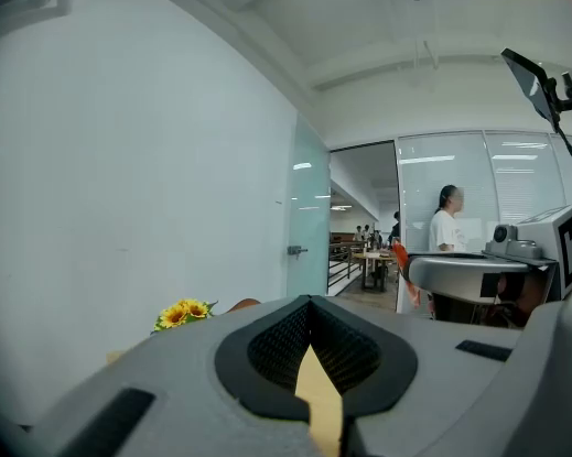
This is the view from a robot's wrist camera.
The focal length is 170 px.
**Question:** How far is it from point (x=380, y=302) over to point (x=319, y=93)? (in metres) No need to be exact. Leave out the unit.
**Answer:** 3.8

**Question:** I'm trying to tell which is farther from the camera, point (x=319, y=93) or point (x=356, y=128).
**Answer:** point (x=319, y=93)

**Question:** Which is the closer of the two, point (x=258, y=226) or point (x=206, y=287)?
**Answer:** point (x=206, y=287)

**Question:** Which sits in front relative to the camera, point (x=380, y=302) or point (x=355, y=263)?
**Answer:** point (x=380, y=302)

**Question:** Measure how far point (x=206, y=287) and point (x=294, y=243) are from each other. (in metres) No need to be exact. Leave out the unit.
**Answer:** 0.9

**Question:** the depth at point (x=294, y=243)? (in metres) No need to be exact. Leave out the unit.
**Answer:** 1.5

